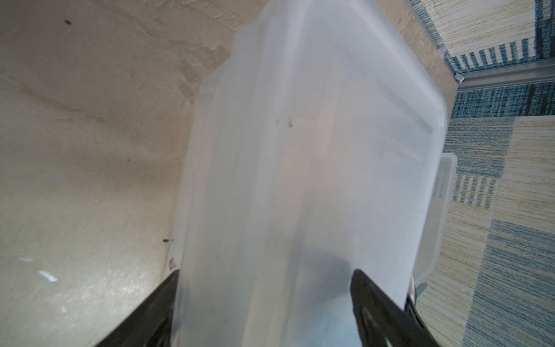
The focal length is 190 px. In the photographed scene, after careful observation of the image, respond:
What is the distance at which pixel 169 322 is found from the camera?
7.1 centimetres

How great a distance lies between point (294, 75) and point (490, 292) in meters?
0.67

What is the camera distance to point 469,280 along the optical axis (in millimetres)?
458

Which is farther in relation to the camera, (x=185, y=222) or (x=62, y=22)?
(x=185, y=222)

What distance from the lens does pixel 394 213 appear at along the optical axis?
118 millimetres

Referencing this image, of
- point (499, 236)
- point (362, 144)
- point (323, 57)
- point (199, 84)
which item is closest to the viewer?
point (323, 57)

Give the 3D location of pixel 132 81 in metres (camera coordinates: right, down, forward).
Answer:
(-0.079, -0.048, 0.113)

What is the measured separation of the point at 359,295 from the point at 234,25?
17.2 centimetres

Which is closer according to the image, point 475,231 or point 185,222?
point 185,222

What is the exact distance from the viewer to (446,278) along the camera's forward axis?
489 mm

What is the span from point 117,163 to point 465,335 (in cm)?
73.7

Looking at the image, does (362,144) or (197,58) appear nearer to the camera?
(362,144)

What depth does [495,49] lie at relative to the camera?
0.40 meters

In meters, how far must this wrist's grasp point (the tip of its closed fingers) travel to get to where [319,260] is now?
0.03

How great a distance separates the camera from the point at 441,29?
14.48 inches

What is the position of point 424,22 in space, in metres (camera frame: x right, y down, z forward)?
(0.259, -0.227, 0.321)

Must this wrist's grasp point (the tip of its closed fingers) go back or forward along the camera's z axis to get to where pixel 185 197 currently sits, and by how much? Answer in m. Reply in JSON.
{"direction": "forward", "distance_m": 0.041}

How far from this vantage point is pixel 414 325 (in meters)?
0.06

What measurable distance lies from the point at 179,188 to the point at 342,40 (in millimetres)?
122

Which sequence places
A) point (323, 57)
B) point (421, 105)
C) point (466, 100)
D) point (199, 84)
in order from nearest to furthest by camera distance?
point (323, 57) < point (421, 105) < point (199, 84) < point (466, 100)

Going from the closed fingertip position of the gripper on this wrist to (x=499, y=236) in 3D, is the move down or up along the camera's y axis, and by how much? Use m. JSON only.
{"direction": "down", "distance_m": 0.092}

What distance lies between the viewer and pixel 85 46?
0.10 metres

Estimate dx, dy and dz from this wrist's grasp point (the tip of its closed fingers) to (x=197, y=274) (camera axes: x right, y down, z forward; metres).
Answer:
(-0.029, -0.011, -0.017)

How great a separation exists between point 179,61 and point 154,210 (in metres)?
0.09

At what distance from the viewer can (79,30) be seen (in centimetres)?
9.8

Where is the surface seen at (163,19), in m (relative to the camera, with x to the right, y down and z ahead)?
(-0.063, -0.084, 0.117)

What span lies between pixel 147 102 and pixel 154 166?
37mm
